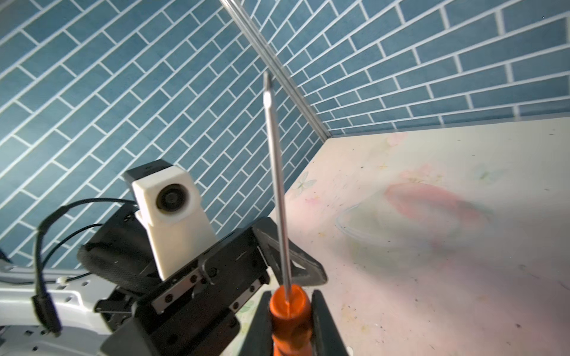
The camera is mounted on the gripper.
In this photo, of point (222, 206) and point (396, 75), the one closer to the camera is point (396, 75).
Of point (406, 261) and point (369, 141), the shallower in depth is point (406, 261).
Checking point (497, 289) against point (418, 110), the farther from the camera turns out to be point (418, 110).
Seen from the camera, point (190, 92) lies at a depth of 616 millimetres.
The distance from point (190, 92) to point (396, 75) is 574 millimetres.
